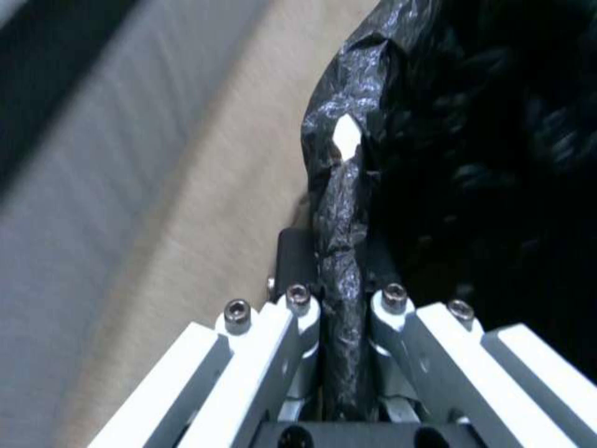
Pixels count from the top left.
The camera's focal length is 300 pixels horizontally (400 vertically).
| deeper object, point (118, 104) vs point (335, 111) | point (118, 104) |
| point (33, 102) depth value (cm) | 25.7 |
| point (227, 231) camera distance (cm) | 47.7 |
| point (158, 160) depth (cm) | 44.2 |
| viewer distance to point (257, 283) (cm) | 43.5 |
| direct distance point (71, 41)–point (335, 111) (cm) | 29.4 |
| measured depth of point (71, 41) (cm) | 28.1 |
